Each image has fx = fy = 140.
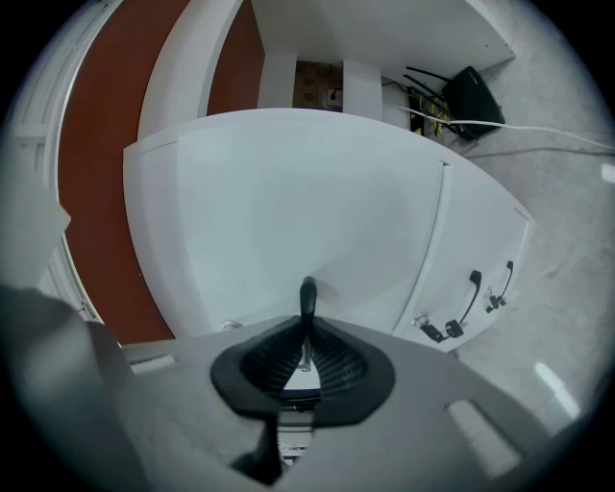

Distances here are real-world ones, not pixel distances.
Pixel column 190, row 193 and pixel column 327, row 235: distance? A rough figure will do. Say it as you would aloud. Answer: Ten centimetres.
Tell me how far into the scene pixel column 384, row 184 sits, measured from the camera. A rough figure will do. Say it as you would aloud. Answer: Eight centimetres.
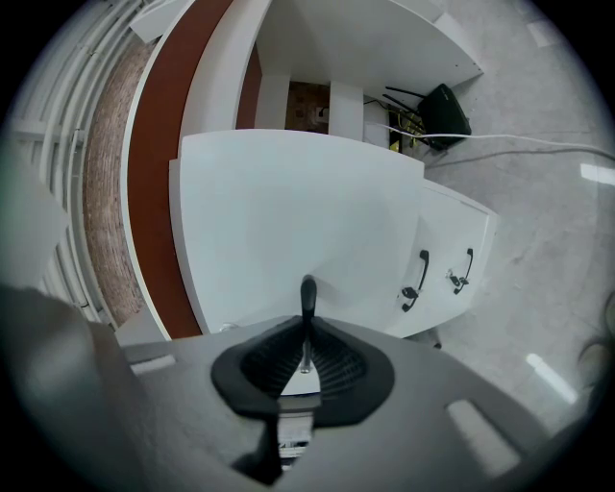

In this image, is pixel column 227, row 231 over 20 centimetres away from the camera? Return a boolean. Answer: False
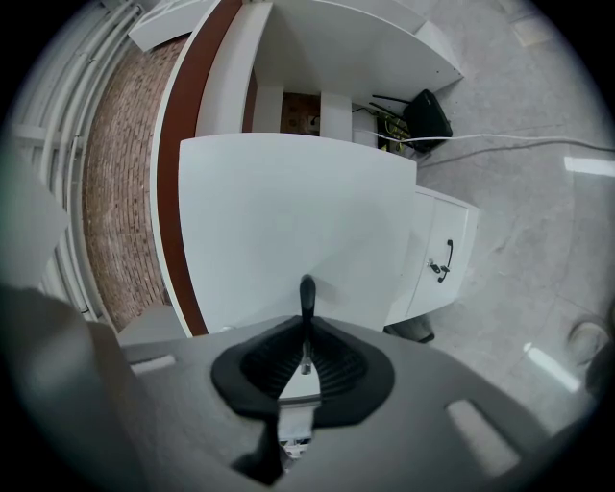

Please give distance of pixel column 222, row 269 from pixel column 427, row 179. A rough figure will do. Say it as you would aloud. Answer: Seventy-five centimetres.
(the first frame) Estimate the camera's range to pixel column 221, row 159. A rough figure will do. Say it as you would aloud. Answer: Eight centimetres.
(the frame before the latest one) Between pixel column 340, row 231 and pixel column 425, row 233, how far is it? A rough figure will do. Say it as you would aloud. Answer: Seventeen centimetres.
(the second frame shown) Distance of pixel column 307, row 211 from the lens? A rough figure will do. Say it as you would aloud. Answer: Eleven centimetres.
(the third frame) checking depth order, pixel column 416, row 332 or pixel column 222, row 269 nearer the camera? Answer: Pixel column 222, row 269.
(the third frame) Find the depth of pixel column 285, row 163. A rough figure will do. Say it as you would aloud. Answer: Ten centimetres.
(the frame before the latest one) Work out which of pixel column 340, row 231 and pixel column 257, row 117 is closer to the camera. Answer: Pixel column 340, row 231.
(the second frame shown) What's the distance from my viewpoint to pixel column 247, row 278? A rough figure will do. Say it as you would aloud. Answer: Eleven centimetres.
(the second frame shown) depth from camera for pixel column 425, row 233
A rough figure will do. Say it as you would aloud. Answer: Nineteen centimetres.
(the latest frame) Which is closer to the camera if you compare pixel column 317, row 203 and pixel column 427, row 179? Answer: Pixel column 317, row 203.
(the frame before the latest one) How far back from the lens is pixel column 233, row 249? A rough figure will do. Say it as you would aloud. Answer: Eleven centimetres.
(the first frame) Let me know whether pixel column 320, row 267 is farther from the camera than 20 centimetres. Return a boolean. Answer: False
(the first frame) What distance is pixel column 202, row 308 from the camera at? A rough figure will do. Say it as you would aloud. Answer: Eleven centimetres.
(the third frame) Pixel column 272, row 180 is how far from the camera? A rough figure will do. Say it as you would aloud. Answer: Ten centimetres.
